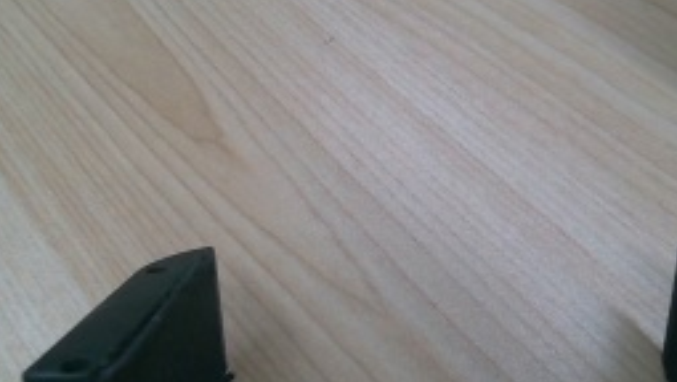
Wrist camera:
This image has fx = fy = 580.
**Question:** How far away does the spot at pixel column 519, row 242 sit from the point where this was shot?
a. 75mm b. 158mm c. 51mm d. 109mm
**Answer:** d. 109mm

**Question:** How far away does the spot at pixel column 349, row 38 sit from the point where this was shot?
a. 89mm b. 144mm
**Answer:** b. 144mm

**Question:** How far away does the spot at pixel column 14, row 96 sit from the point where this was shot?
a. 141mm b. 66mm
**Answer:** a. 141mm

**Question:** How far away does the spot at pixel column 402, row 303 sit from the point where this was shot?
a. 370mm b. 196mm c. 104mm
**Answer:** c. 104mm

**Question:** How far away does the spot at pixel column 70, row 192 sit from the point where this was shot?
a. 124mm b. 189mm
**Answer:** a. 124mm

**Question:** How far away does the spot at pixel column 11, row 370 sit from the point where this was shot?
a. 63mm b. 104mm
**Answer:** b. 104mm

